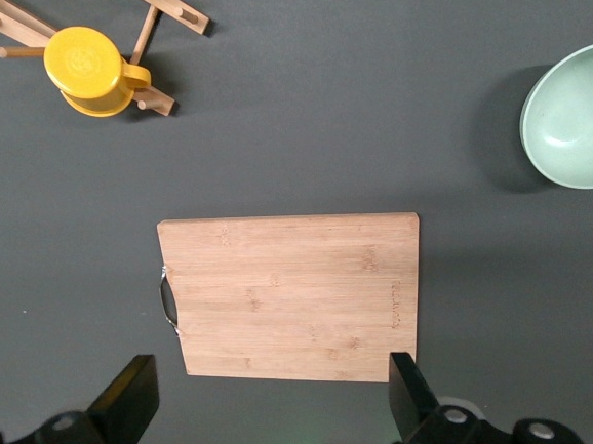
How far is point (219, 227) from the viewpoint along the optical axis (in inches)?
19.96

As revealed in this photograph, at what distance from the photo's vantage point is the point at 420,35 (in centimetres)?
42.0

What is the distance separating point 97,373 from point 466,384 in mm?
557

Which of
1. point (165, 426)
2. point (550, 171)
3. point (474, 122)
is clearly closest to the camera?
point (550, 171)

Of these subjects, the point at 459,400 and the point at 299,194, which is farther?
the point at 459,400

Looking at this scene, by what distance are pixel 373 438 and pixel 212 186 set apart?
1.434ft

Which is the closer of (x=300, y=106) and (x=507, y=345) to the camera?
(x=300, y=106)

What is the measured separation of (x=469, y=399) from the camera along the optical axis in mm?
541

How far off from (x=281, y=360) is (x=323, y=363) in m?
0.059

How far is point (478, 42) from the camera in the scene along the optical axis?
414 millimetres

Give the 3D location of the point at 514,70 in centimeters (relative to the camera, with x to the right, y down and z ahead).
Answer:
(23.0, -16.0, 41.6)

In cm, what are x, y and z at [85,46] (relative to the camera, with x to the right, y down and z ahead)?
(-19.9, -16.5, 37.6)

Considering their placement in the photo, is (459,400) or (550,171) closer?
(550,171)

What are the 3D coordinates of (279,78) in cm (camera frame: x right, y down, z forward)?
(-1.9, -16.3, 45.5)

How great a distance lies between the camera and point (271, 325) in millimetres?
539

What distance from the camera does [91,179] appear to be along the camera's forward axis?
52.8cm

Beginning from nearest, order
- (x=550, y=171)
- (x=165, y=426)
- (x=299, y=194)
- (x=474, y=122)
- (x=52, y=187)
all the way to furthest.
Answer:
1. (x=550, y=171)
2. (x=474, y=122)
3. (x=299, y=194)
4. (x=52, y=187)
5. (x=165, y=426)

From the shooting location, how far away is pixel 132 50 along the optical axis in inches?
18.45

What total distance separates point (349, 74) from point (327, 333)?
0.326m

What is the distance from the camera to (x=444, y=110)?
1.437 feet

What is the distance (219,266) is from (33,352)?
1.224ft

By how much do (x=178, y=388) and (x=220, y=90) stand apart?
1.465 ft

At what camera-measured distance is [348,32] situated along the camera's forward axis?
16.92 inches
